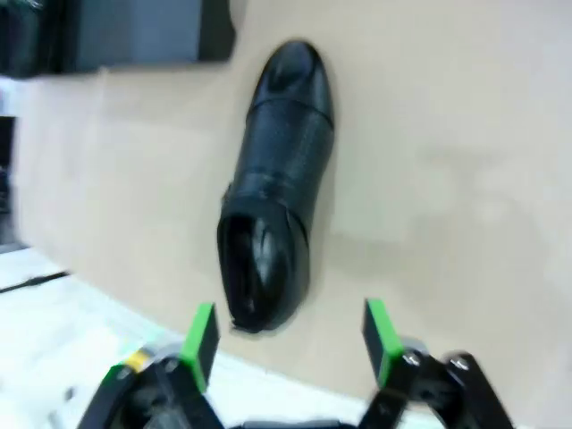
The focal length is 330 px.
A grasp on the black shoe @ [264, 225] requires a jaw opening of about 6.8 centimetres.
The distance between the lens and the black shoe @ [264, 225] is 23.2 centimetres.
